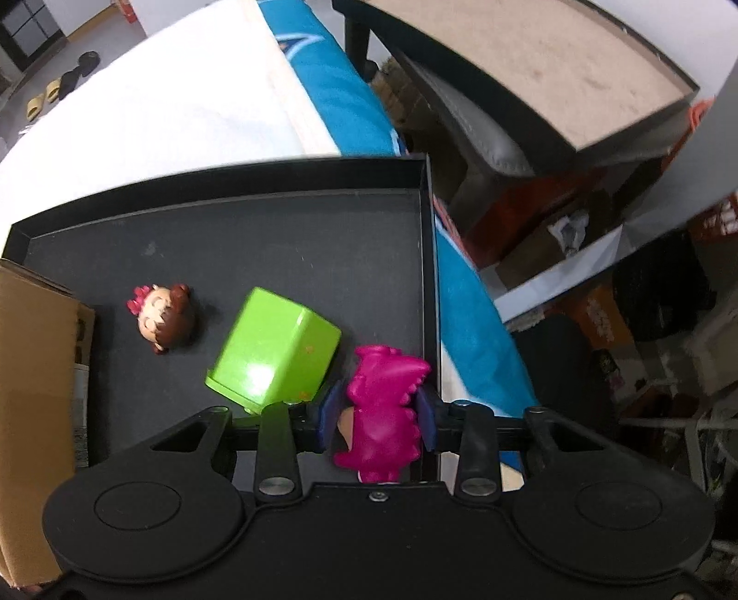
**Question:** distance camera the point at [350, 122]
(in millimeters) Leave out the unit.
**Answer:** 223

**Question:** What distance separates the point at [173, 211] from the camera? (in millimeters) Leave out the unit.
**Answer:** 208

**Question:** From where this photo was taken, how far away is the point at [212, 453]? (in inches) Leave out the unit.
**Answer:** 2.6

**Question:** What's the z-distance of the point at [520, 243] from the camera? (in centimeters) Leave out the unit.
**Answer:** 56.6

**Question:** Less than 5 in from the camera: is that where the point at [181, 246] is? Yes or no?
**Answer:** no

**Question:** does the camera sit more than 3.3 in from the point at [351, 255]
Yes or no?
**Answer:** yes

